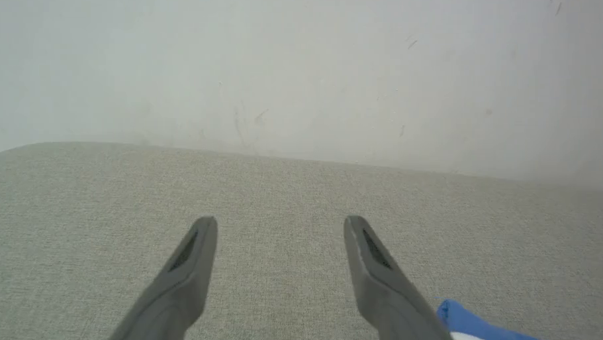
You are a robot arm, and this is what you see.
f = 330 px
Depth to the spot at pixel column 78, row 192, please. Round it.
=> About 31cm.
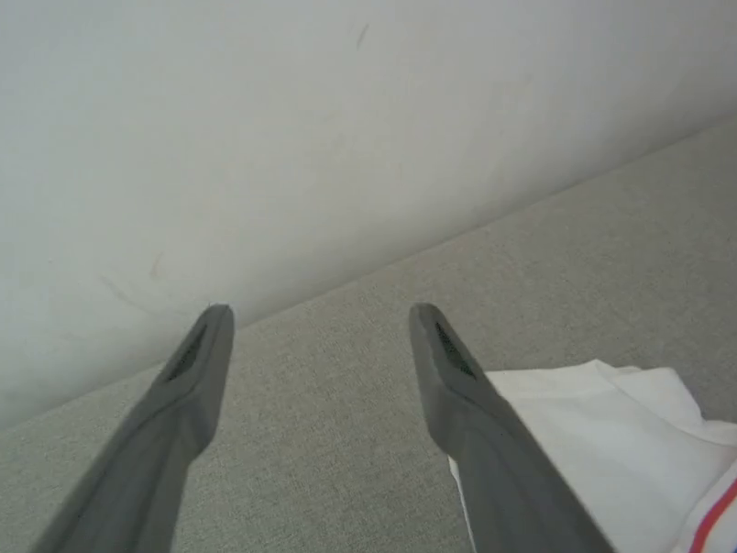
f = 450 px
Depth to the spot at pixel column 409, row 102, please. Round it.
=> About 35cm.
